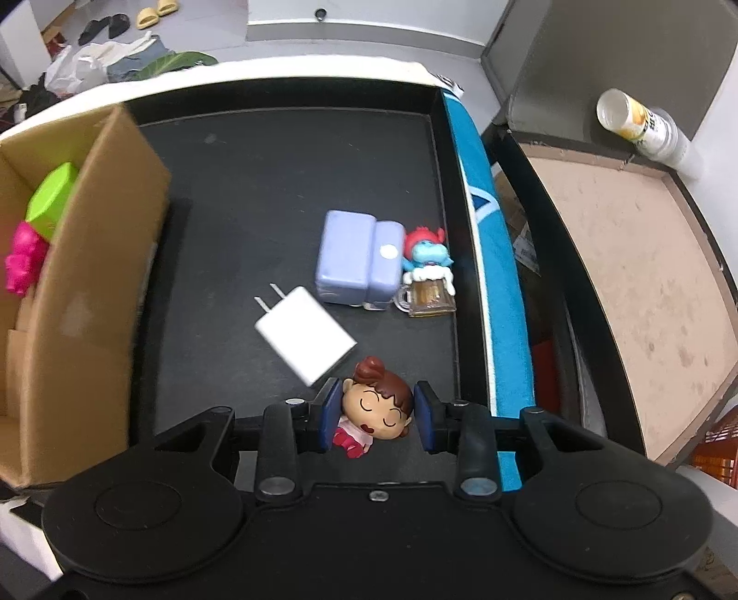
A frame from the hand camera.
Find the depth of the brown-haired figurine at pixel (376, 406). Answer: 13.0 centimeters
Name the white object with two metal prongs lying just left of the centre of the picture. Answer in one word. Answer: Charger
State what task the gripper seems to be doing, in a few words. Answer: Picking up a small figurine
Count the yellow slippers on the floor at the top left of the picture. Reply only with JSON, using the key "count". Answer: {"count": 2}
